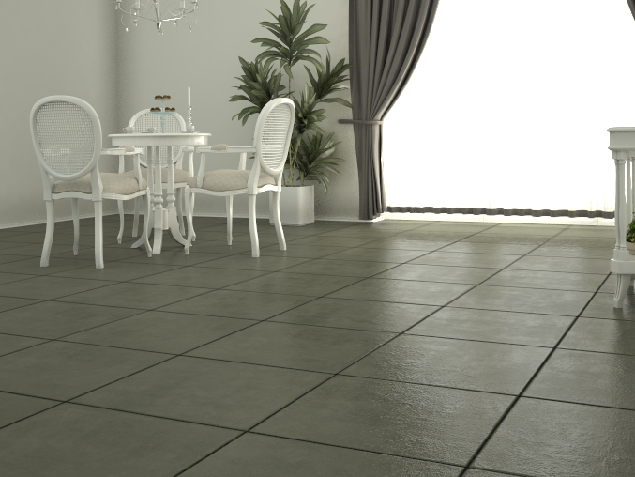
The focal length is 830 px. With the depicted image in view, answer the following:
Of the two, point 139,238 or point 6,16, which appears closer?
point 139,238

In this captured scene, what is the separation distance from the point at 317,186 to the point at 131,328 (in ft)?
15.6

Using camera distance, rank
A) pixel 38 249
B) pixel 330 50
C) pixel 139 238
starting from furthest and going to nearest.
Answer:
pixel 330 50 > pixel 139 238 > pixel 38 249

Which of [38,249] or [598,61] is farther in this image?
[598,61]

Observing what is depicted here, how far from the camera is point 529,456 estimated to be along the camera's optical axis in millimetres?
2048

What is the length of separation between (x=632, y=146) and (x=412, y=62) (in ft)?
12.8

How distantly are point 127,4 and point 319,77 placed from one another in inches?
109

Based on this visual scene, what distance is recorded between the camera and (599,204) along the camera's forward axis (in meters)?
6.97

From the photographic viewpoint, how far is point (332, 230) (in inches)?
280

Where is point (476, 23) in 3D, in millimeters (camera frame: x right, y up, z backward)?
(1405, 1880, -7147)

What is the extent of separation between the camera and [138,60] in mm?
8826

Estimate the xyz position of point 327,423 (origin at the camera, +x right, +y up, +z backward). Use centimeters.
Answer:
(3, -49, -229)

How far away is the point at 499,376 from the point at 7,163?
20.1 feet

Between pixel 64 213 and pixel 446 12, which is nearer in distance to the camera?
pixel 446 12

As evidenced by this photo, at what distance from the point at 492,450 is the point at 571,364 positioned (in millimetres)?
868

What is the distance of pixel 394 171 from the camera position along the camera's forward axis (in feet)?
25.0

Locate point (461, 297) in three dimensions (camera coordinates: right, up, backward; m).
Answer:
(0.69, -0.28, -4.05)

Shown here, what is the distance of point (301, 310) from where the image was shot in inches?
149

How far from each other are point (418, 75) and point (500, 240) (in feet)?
6.43

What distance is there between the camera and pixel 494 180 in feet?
23.8

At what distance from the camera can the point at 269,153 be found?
220 inches

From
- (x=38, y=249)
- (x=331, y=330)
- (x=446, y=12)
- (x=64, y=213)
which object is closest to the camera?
(x=331, y=330)

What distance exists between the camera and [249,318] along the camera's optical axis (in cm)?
362
